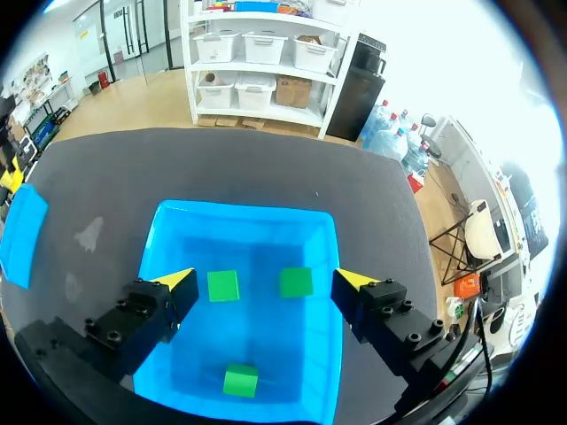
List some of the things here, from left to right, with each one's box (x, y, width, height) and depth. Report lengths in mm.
- blue plastic bin: [134, 201, 208, 224]; 163 mm
- white shelf: [190, 52, 147, 33]; 986 mm
- white shelf: [197, 93, 125, 35]; 1365 mm
- white storage bin: [198, 81, 37, 28]; 1198 mm
- green cube: [207, 270, 32, 32]; 161 mm
- white storage bin: [235, 73, 41, 37]; 1156 mm
- cardboard box: [276, 75, 36, 34]; 1252 mm
- green cube: [279, 267, 35, 31]; 172 mm
- white storage bin: [294, 38, 43, 35]; 911 mm
- plastic water bottle: [360, 100, 31, 41]; 1187 mm
- plastic water bottle: [369, 128, 39, 33]; 1054 mm

